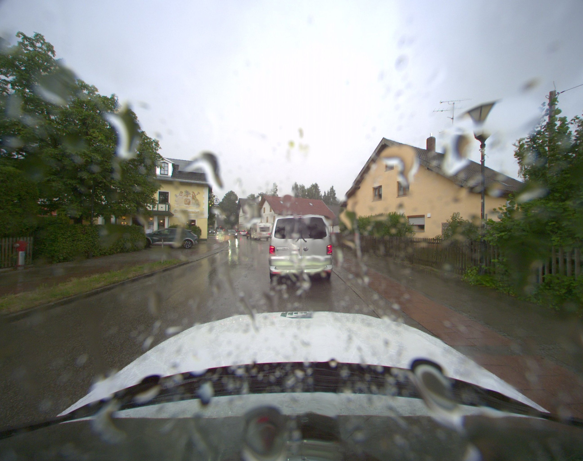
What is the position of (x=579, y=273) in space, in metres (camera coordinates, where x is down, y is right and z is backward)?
(0.71, 4.69, -3.60)

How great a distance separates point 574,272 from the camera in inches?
147

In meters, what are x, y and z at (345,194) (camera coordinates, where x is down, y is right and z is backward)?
(-3.38, 4.89, -21.44)

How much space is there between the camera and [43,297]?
4838mm

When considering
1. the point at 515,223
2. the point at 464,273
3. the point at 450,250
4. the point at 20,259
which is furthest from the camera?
the point at 20,259

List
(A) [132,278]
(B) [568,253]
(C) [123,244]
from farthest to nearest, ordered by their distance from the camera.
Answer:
(C) [123,244]
(A) [132,278]
(B) [568,253]

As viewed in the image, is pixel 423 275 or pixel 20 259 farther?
pixel 20 259

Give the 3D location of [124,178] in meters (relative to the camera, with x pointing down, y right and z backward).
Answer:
(-2.55, -8.61, -11.01)

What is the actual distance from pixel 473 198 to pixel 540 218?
32.4ft

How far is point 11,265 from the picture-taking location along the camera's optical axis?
7.45m

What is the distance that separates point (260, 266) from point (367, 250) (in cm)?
840

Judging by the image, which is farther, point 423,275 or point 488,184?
point 488,184

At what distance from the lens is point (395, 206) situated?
1680 cm

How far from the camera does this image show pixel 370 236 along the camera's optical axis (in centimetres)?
1212

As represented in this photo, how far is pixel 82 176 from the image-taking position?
8906 mm

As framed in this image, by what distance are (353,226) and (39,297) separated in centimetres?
1341

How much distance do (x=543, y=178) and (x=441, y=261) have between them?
123 inches

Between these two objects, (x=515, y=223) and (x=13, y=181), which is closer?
(x=515, y=223)

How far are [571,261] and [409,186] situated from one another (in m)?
12.6

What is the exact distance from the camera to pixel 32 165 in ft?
29.3

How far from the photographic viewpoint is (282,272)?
233 inches

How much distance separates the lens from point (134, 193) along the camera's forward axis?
1169cm

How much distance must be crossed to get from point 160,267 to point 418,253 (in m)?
10.6
